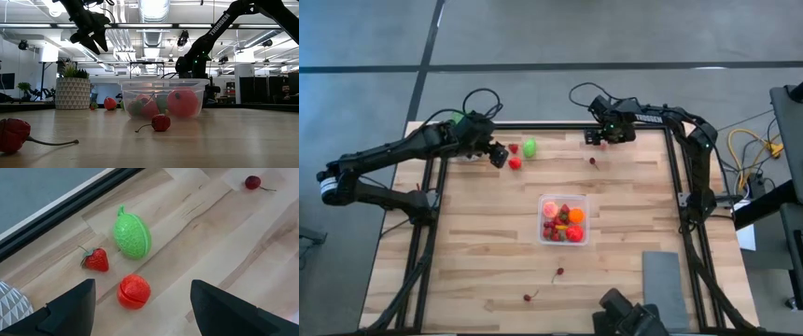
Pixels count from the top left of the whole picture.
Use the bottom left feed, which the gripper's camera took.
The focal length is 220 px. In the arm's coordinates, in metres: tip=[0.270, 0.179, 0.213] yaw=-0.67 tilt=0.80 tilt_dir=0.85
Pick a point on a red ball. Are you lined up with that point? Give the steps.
Red ball: pixel (134, 291)
Where the gripper would land if it went straight down: (124, 332)
Offset right in the picture ≈ 0.009 m
Offset up in the picture ≈ 0.044 m
Picture right, in the arm's axes = (cos(yaw), sin(yaw)) = (cos(-0.67), sin(-0.67)) = (0.784, -0.621)
Picture up, in the arm's axes = (-sin(yaw), cos(yaw)) = (0.621, 0.784)
Move = offset right × picture right + offset up × picture up = 0.009 × (0.784, -0.621) + 0.044 × (0.621, 0.784) = (0.034, 0.029) m
Goal = tip + move = (0.270, 0.179) + (0.034, 0.029) = (0.304, 0.208) m
Distance to move = √(0.034² + 0.029²) = 0.045 m
Lined up (within 0.02 m)? 0.045 ≥ 0.02, so no
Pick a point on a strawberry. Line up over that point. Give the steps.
Strawberry: pixel (96, 259)
Where the gripper would land if it went straight down: (124, 332)
Offset right in the picture ≈ -0.041 m
Offset up in the picture ≈ 0.092 m
Picture right, in the arm's axes = (cos(yaw), sin(yaw)) = (cos(-0.67), sin(-0.67)) = (0.784, -0.621)
Picture up, in the arm's axes = (-sin(yaw), cos(yaw)) = (0.621, 0.784)
Move = offset right × picture right + offset up × picture up = -0.041 × (0.784, -0.621) + 0.092 × (0.621, 0.784) = (0.025, 0.098) m
Goal = tip + move = (0.270, 0.179) + (0.025, 0.098) = (0.295, 0.277) m
Distance to move = √(0.025² + 0.098²) = 0.101 m
Already lined up (within 0.02 m)? 0.101 ≥ 0.02, so no
